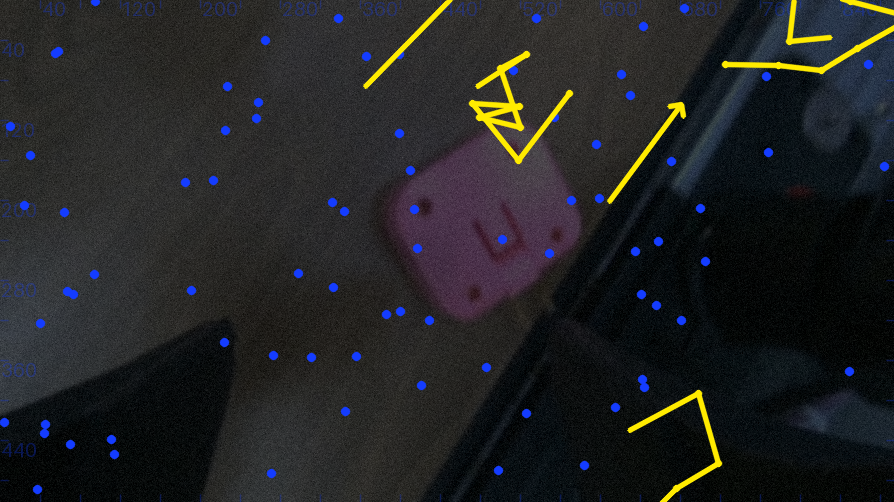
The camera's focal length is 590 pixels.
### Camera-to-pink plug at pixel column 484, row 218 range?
21.1 centimetres

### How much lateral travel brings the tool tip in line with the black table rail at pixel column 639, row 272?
Right: 10.2 centimetres

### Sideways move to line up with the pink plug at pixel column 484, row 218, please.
Right: 3.1 centimetres

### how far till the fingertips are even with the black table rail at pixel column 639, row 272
7.5 centimetres

